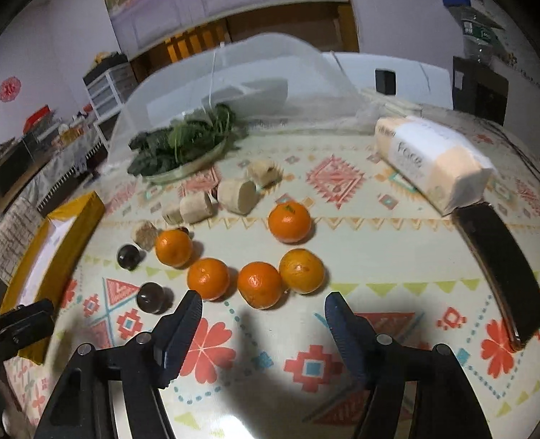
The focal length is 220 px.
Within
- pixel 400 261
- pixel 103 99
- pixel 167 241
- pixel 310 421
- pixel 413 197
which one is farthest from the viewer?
pixel 103 99

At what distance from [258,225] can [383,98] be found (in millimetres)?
445

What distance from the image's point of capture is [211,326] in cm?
14.8

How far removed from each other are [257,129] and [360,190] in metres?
0.236

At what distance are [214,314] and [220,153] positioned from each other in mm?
266

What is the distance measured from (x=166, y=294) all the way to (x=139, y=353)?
12.6 cm

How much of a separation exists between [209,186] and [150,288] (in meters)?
0.166

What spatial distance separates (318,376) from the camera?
0.361 feet

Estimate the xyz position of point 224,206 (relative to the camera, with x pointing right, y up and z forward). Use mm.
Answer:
(-47, 14, 225)

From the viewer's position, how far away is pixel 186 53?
45.43 inches

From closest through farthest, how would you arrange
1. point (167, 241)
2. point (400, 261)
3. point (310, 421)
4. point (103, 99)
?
point (310, 421) → point (400, 261) → point (167, 241) → point (103, 99)

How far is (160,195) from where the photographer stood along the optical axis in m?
0.302

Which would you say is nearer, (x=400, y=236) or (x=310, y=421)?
(x=310, y=421)

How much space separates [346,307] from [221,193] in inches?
6.51

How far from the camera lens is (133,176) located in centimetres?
39.2

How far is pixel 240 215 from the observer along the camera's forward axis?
0.759 ft

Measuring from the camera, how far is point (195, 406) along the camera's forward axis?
0.102 meters

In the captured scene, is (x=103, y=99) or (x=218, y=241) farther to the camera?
(x=103, y=99)

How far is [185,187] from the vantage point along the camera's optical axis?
0.300 m

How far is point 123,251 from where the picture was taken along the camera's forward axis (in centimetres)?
19.5

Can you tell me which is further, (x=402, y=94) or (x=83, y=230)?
(x=402, y=94)

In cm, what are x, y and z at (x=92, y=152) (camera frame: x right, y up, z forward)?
(-129.4, 52.9, 117.9)

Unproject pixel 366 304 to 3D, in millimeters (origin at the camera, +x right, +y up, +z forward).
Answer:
(69, -59, 138)
